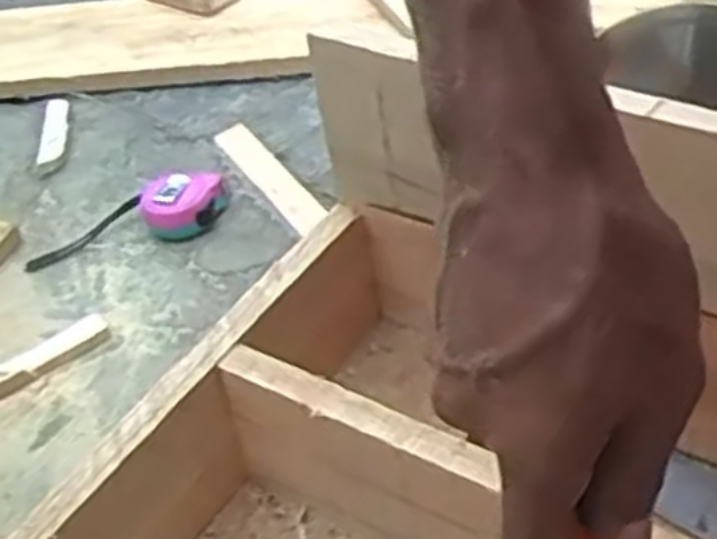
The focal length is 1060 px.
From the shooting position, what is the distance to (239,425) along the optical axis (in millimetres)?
589

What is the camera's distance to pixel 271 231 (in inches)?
32.33

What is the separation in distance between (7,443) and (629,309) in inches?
20.59

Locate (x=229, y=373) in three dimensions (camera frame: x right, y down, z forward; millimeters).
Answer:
(-67, 54, 560)

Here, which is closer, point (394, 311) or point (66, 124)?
point (394, 311)

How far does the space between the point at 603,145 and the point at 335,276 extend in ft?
1.23

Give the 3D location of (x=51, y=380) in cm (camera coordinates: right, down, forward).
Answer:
(-20.7, 7.4, 72.9)

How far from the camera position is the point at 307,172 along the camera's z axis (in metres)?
0.87

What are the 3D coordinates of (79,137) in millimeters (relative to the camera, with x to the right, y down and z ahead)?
(-244, -116, 938)

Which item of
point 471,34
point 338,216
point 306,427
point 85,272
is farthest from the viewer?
point 85,272

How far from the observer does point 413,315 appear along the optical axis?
27.20 inches

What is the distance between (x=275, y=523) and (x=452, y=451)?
0.14 metres

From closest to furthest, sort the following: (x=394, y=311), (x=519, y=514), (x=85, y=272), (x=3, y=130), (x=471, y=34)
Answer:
(x=471, y=34)
(x=519, y=514)
(x=394, y=311)
(x=85, y=272)
(x=3, y=130)

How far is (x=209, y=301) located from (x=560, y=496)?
502 mm

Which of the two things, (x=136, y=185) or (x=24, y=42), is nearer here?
(x=136, y=185)

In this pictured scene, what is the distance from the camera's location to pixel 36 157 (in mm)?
911

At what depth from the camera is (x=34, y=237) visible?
843 mm

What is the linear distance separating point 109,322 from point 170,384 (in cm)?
22.5

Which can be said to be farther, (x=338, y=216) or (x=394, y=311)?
(x=394, y=311)

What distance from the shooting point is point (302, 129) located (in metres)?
0.91

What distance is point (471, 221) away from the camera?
0.953 ft

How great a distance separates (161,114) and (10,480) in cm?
38.9

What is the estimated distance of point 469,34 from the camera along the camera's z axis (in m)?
0.27
